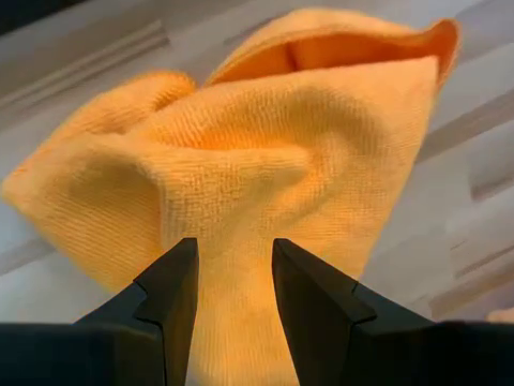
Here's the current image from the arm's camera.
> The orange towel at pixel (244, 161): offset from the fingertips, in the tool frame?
0.2 centimeters to the right / 2.6 centimeters up / 1.9 centimeters forward.
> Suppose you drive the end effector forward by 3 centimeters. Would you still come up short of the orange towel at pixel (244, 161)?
No.
